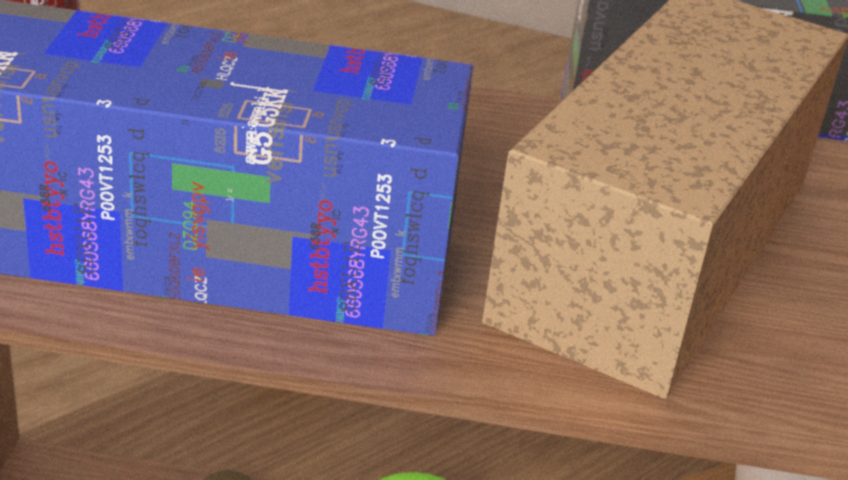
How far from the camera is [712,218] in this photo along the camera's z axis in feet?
1.378

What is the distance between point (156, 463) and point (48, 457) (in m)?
0.064

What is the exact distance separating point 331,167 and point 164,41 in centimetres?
8.6

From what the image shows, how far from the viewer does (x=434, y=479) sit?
2.331ft

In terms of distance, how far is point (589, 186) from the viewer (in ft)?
1.422

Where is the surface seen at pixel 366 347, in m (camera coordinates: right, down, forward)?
(-0.020, 0.038, 0.468)

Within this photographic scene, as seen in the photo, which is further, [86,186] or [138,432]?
[138,432]

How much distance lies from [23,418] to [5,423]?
120.4cm

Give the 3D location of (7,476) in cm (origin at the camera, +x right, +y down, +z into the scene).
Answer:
(-24.3, 13.8, 78.2)

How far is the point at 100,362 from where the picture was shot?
204.1 centimetres

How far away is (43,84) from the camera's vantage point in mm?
444

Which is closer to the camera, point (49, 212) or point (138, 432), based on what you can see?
point (49, 212)

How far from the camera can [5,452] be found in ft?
2.584

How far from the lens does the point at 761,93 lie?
493mm

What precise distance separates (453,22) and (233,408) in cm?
235.8

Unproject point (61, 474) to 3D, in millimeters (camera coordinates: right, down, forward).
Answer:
(-213, 138, 787)

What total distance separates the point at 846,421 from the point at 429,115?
178mm

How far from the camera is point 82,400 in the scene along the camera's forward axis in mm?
1970

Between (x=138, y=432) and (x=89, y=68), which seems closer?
(x=89, y=68)

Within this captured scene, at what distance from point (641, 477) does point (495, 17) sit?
2.406 metres

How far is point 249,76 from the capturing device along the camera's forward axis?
461mm
